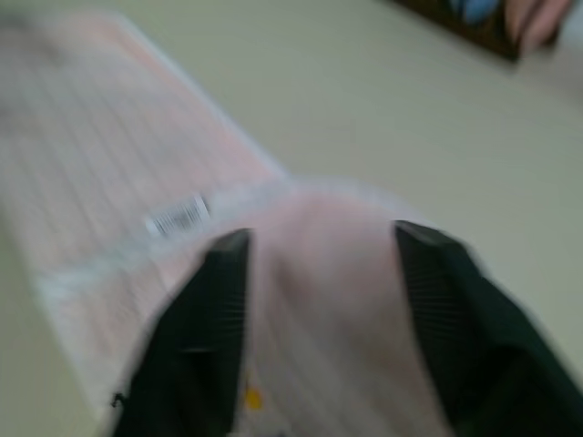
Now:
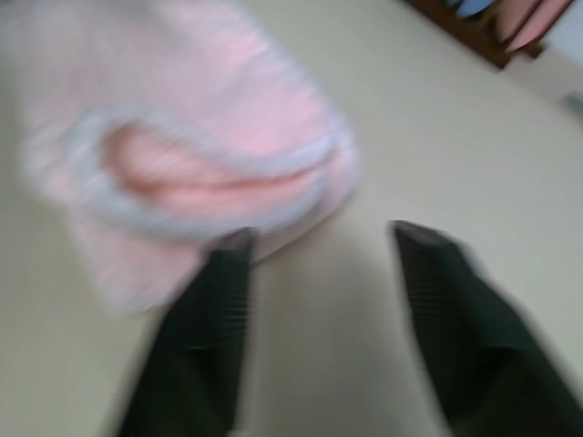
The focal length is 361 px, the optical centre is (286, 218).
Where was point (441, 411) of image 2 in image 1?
on the gripper
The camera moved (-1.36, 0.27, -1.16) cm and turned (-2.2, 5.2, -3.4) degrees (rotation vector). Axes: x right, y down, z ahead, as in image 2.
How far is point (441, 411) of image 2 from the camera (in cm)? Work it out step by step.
Match in image 1: it moves with the camera, so can't triangulate
Depth ≈ 7.5 cm
